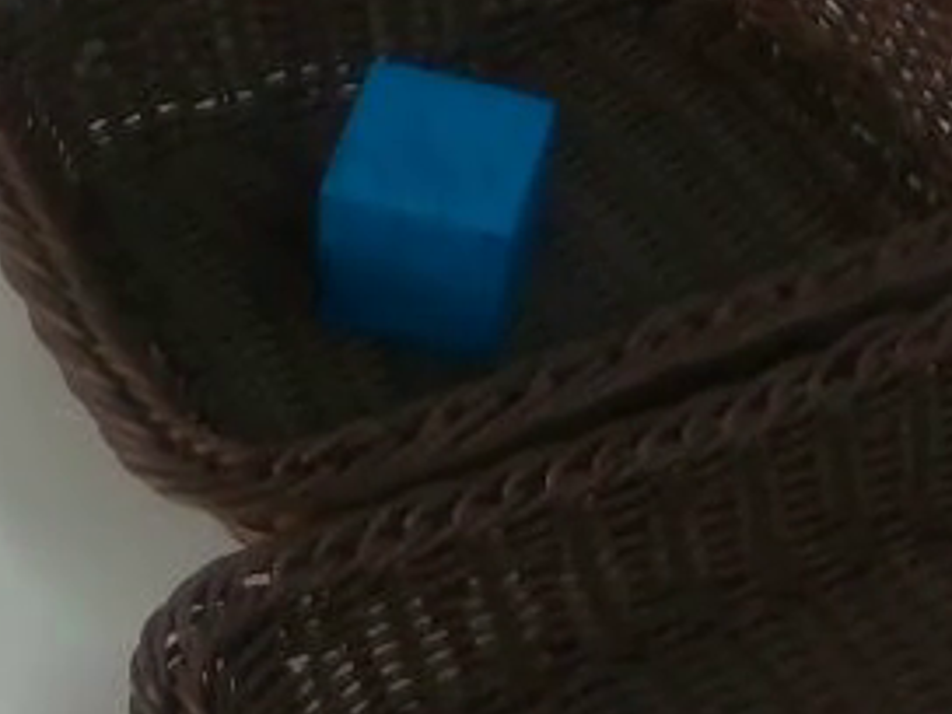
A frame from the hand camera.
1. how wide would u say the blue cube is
Around 0.054 m, I'd say.
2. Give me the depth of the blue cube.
It's roughly 0.525 m from the lens.
